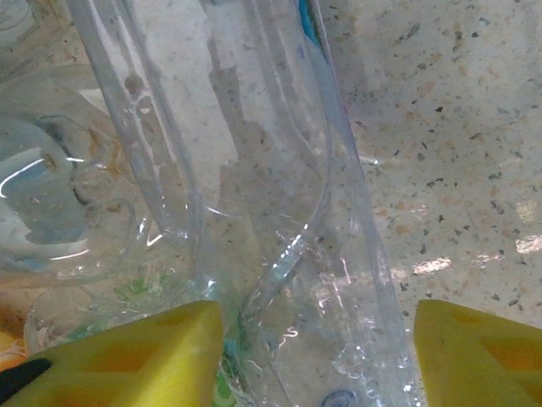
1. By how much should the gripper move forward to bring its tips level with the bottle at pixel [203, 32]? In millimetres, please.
64 millimetres
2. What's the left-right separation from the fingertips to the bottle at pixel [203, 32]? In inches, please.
Left 1.5 inches
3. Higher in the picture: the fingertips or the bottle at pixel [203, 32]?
The bottle at pixel [203, 32]
